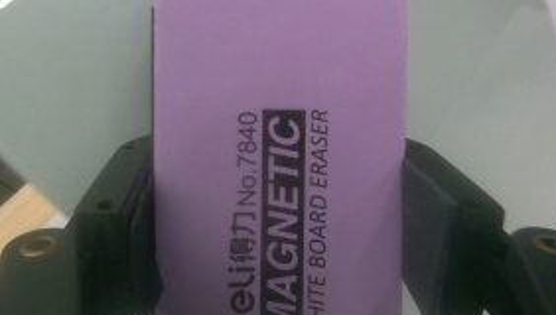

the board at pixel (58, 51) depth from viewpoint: 103 millimetres
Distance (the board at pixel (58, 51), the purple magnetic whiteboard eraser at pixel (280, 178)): 69 millimetres
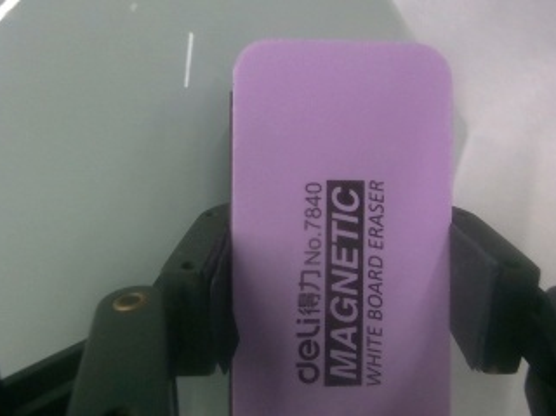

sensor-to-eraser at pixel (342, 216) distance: 77 millimetres
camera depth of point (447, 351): 78 millimetres
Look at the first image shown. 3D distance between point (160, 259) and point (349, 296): 35 millimetres
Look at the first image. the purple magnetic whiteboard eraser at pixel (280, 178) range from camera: 78 millimetres
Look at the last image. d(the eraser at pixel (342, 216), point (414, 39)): 222 millimetres
